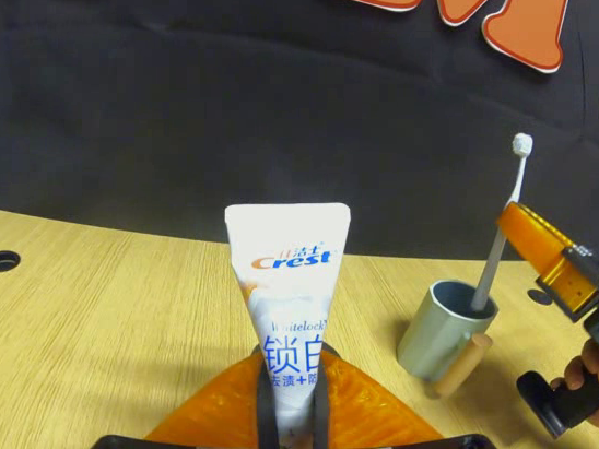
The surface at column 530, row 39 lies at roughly 0.33m from the camera.
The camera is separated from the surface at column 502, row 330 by 0.43m.
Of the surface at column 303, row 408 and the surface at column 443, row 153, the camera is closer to the surface at column 303, row 408.
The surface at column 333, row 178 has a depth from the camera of 0.45m.
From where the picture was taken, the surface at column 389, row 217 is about 0.50m away.
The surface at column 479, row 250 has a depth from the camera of 0.57m.
